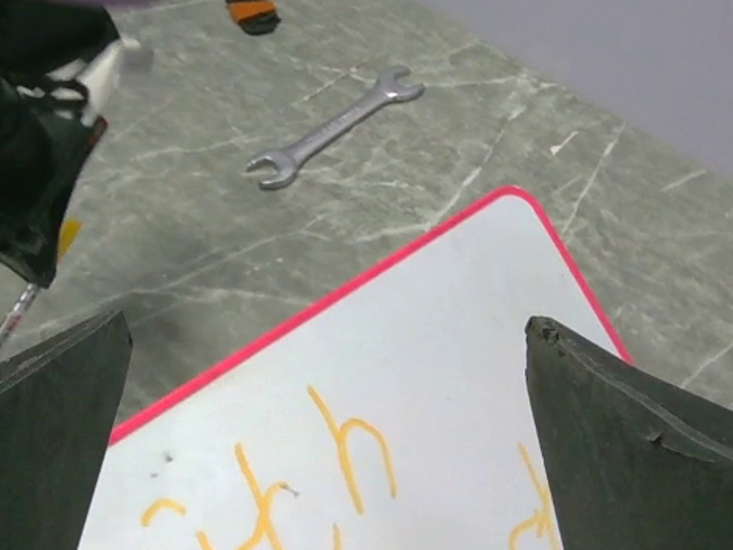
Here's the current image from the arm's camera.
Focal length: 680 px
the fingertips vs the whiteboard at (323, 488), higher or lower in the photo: higher
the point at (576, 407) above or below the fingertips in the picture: below
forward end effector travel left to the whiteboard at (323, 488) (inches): 1.5
